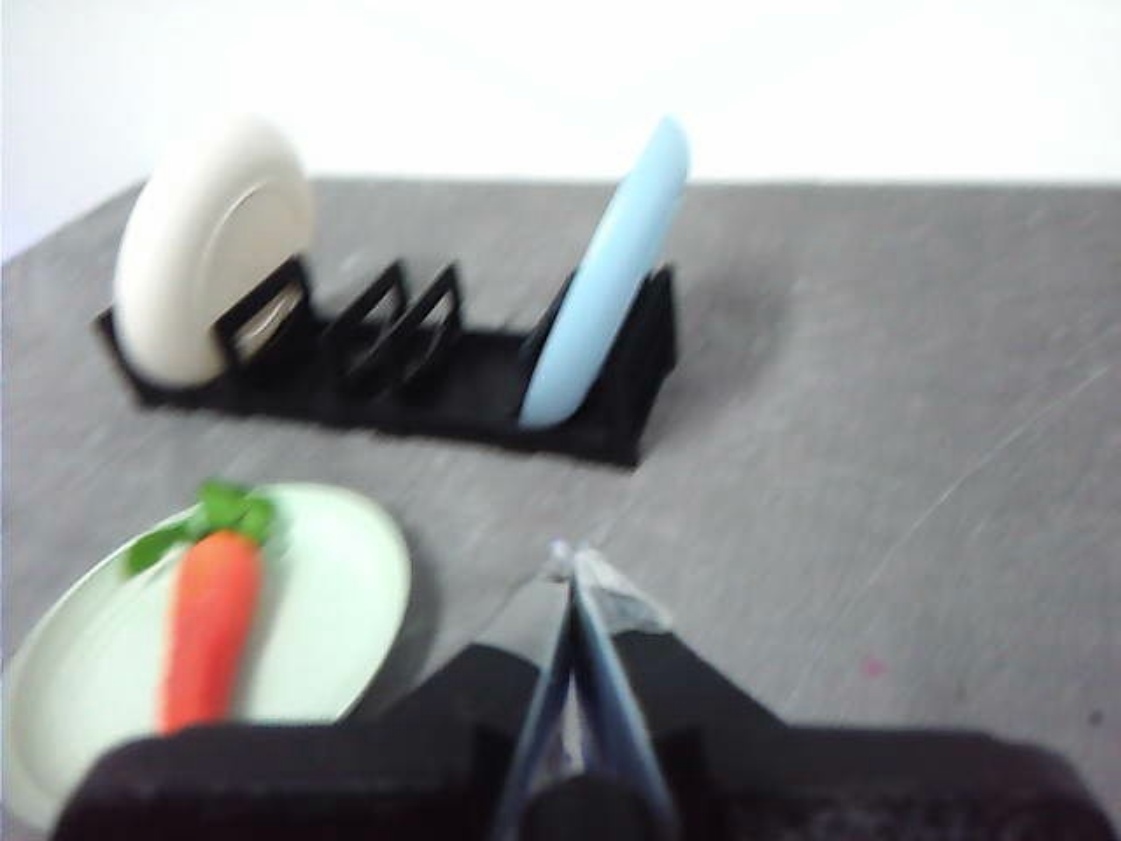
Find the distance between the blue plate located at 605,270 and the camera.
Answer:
roughly 38.4 centimetres
